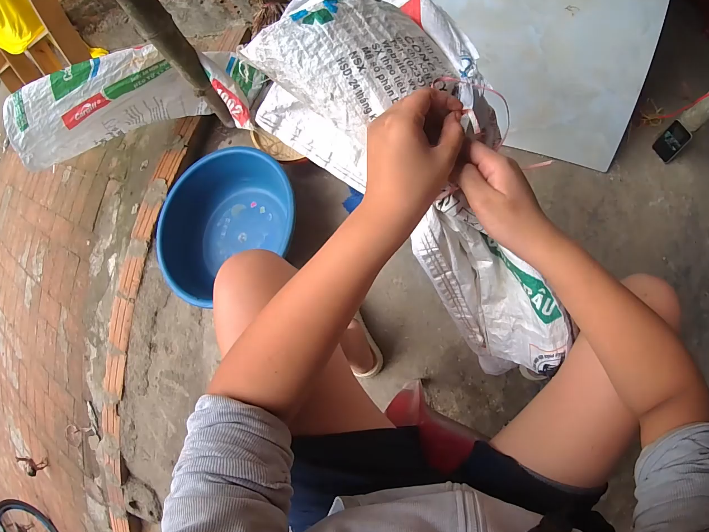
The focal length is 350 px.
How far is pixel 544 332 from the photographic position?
0.360 meters

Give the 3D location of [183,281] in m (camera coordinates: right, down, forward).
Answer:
(-0.503, 0.048, 0.921)

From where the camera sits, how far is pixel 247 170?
2.975ft

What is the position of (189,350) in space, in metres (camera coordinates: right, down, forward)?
(-0.474, 0.237, 0.881)

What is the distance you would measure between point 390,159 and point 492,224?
100mm

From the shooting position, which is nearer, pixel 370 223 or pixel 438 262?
pixel 370 223

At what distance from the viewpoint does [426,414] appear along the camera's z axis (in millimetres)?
494

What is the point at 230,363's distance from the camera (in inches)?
11.18

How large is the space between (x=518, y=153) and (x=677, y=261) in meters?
0.584

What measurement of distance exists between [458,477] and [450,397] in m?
0.391

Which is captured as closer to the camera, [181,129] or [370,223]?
[370,223]

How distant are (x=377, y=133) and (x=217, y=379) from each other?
25.3 centimetres

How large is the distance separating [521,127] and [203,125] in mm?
949

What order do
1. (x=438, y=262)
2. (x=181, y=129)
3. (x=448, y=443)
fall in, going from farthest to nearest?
(x=181, y=129), (x=448, y=443), (x=438, y=262)

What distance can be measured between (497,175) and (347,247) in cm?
13.8

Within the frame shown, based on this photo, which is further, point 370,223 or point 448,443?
point 448,443

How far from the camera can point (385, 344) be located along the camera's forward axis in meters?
0.809

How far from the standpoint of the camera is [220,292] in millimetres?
362

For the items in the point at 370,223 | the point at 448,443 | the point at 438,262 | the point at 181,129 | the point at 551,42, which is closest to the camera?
the point at 370,223

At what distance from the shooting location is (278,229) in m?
0.912

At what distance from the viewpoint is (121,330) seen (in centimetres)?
85.7

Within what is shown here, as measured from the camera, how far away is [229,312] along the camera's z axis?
35.3 cm

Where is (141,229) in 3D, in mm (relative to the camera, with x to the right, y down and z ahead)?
(-661, -104, 909)
